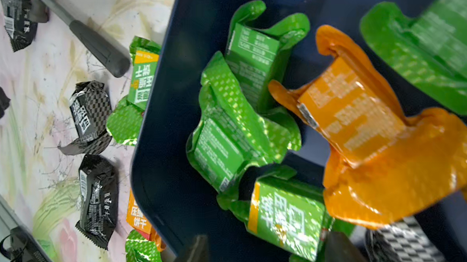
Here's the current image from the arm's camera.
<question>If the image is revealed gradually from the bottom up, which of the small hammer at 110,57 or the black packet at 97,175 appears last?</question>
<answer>the small hammer</answer>
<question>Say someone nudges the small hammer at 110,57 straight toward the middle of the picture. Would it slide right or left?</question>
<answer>right</answer>
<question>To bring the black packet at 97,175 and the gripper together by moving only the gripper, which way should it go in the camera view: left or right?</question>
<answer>left</answer>
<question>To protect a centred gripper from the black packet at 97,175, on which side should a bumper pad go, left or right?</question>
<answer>left</answer>
